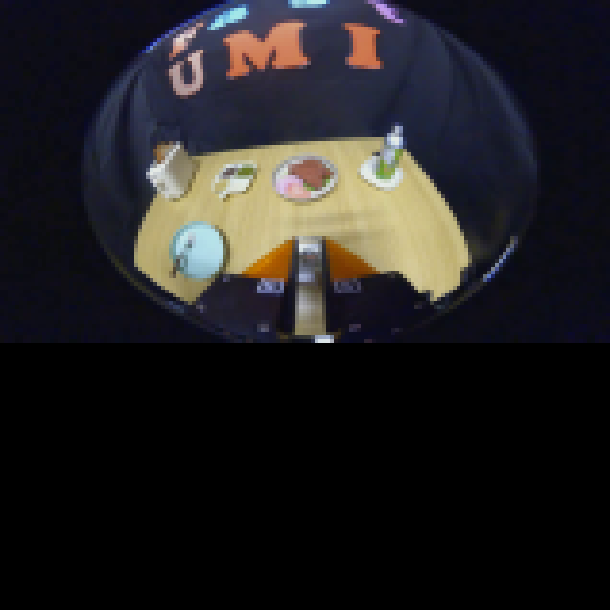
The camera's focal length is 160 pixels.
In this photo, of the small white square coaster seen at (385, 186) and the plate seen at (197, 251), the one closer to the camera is the plate.
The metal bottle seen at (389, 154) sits 37.5cm from the camera.
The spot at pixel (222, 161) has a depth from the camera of 64.9cm.
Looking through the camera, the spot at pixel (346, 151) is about 60.9cm away.
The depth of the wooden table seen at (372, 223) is 35.2cm.
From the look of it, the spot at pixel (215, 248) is 30.5cm from the camera.
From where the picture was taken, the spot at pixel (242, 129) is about 71.0cm away.
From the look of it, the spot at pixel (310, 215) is 39.3cm from the camera.
